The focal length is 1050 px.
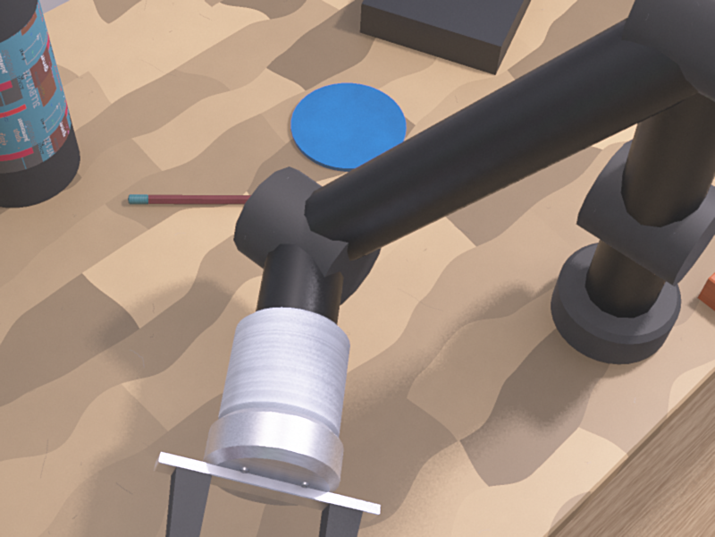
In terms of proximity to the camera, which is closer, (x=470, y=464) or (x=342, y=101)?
(x=470, y=464)

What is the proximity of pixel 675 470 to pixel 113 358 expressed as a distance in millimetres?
924

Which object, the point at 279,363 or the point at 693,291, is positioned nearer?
the point at 279,363

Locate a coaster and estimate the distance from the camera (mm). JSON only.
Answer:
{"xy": [347, 125], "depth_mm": 830}

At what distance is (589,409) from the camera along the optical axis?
0.698 metres

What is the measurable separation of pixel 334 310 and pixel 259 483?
115 mm

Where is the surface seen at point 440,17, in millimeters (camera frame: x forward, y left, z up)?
(863, -68, 206)

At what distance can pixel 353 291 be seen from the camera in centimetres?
67.1

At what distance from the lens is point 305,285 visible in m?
0.610

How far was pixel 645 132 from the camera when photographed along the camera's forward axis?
56.0 cm

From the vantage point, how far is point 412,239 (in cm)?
77.3

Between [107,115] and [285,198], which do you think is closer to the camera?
[285,198]

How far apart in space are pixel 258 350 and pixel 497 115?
7.12 inches

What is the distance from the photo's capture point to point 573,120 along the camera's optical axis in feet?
1.719

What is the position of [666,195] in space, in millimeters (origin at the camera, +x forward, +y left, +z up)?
(585, -172, 41)

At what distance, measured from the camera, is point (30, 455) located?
664 mm

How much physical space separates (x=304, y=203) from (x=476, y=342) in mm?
172

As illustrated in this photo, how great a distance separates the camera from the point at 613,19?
0.920 metres
